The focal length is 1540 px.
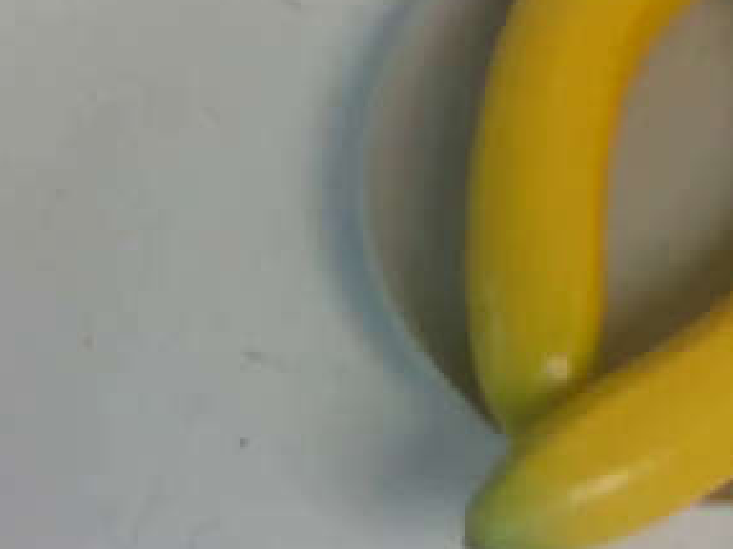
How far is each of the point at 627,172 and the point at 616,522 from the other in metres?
0.123

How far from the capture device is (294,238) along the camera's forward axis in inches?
17.12

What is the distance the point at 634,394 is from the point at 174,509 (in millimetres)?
133

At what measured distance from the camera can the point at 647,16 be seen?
16.08 inches

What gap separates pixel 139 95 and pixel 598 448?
0.192 m

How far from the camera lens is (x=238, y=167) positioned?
1.464ft

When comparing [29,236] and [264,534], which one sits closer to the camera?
[264,534]

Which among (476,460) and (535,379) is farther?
(476,460)

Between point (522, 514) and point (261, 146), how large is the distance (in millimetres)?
155

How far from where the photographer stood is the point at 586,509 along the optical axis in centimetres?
33.6

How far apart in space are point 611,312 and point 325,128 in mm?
98

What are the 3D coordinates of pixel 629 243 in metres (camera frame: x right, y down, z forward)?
(0.071, -0.008, 0.421)

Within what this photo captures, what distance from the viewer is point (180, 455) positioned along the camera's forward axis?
0.415m

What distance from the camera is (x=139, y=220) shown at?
0.445 metres

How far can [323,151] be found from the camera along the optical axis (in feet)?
1.446

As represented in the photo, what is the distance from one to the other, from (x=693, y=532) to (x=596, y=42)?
126mm

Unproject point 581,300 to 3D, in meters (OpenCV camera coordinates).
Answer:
(0.051, 0.006, 0.366)

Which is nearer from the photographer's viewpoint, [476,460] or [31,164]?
[476,460]

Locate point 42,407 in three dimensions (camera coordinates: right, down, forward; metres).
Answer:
(-0.090, 0.037, 0.425)

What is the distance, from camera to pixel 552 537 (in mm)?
339

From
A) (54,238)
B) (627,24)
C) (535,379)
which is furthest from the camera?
(54,238)

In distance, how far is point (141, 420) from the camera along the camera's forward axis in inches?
16.53

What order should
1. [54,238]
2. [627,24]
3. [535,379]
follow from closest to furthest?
[535,379]
[627,24]
[54,238]
